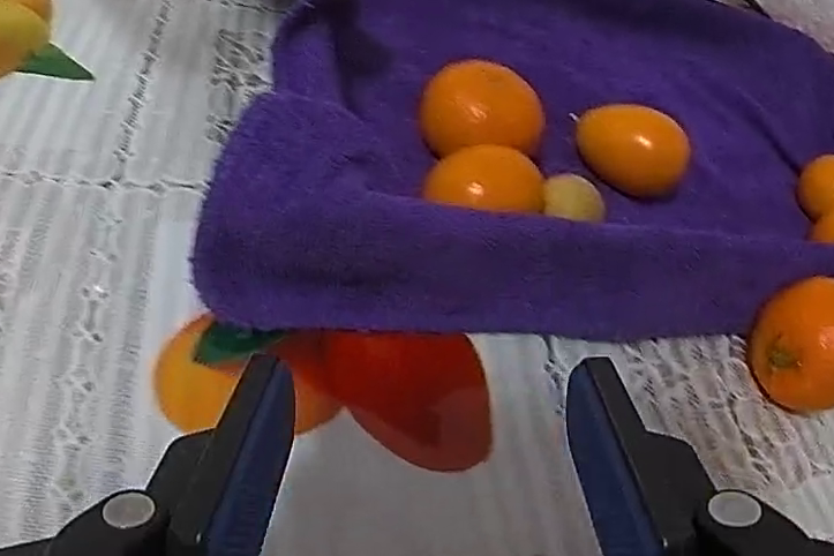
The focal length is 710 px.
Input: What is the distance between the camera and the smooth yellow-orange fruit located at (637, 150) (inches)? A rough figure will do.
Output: 10 in
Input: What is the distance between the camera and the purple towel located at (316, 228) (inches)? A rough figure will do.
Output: 6 in
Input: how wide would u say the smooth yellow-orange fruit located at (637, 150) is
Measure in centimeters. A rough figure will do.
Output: 4 cm
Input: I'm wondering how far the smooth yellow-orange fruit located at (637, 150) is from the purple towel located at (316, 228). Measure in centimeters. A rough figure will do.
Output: 13 cm
